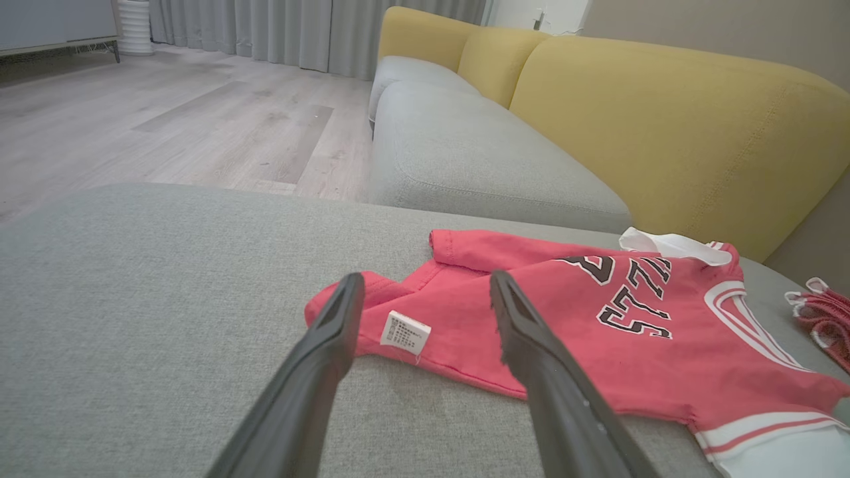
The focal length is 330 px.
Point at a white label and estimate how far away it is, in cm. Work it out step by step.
Pixel: (406, 332)
Endpoints: (384, 326), (426, 341)
Size in the image = √((426 - 384)² + (341 - 326)²) = 45 px
Real size ≈ 2.6 cm
Depth = focal length · real size / size in the image = 330 · 2.6 / 45 = 19.1 cm
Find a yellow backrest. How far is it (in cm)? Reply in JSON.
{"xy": [665, 133], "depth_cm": 71.0}
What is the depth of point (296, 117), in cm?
184.7
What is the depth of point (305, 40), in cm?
311.0
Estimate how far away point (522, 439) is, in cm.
18.7
